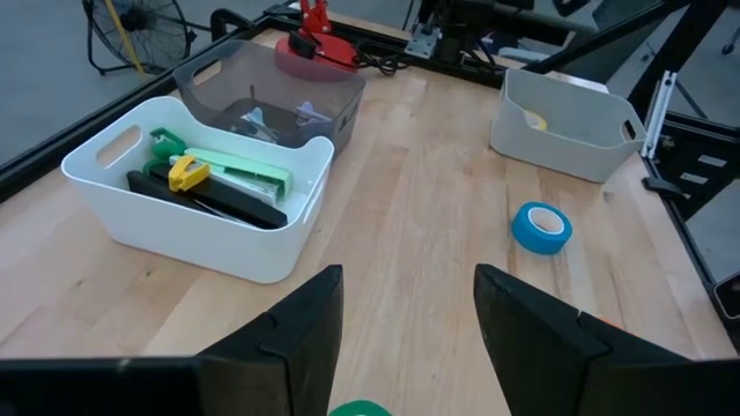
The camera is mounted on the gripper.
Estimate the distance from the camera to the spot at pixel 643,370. 0.048 meters
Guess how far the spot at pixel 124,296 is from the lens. 0.308 meters
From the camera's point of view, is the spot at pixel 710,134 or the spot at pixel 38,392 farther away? the spot at pixel 710,134
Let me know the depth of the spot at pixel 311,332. 0.071 meters
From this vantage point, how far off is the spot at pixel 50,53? 2.148 meters
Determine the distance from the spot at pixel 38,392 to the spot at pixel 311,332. 0.041 meters
